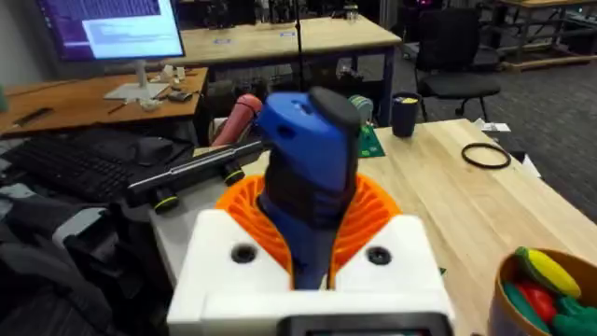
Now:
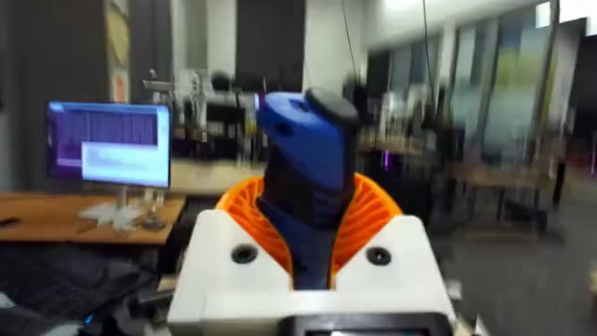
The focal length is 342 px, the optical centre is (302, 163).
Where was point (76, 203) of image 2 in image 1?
[100, 86]
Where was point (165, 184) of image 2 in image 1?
[180, 53]
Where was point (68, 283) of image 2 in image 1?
[105, 162]
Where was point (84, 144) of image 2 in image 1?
[85, 22]
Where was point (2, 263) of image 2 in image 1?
[41, 151]
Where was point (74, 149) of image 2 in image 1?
[76, 30]
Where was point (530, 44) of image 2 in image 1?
out of view
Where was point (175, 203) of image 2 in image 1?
[198, 72]
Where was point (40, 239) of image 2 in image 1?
[75, 124]
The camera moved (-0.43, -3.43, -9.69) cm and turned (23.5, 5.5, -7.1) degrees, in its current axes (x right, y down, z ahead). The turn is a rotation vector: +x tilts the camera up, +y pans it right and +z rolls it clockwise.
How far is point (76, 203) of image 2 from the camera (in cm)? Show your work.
Match in image 1: (100, 86)
Lens distortion: small
With the camera's turn undone = (100, 86) rotated by (-23.5, -5.5, 7.1) degrees = (61, 200)
Parallax in x = 61 - 76 = -15 px
Pixels from centre = 61 - 302 = -241 px
Depth = (focal length * move right - pixels from centre * move ahead) / parallax = (342 * (-0.43) - (-241) * (-9.69)) / (-15) = (-147.06 - 2335.29) / (-15) = -2482.35 / (-15) = 165.5 cm
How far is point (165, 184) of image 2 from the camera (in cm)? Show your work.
Match in image 1: (180, 53)
Lens distortion: small
With the camera's turn undone = (180, 53) rotated by (-23.5, -5.5, 7.1) degrees = (155, 179)
Parallax in x = 155 - 165 = -10 px
Pixels from centre = 155 - 302 = -147 px
Depth = (focal length * move right - pixels from centre * move ahead) / parallax = (342 * (-0.43) - (-147) * (-9.69)) / (-10) = (-147.06 - 1424.43) / (-10) = -1571.49 / (-10) = 157.1 cm
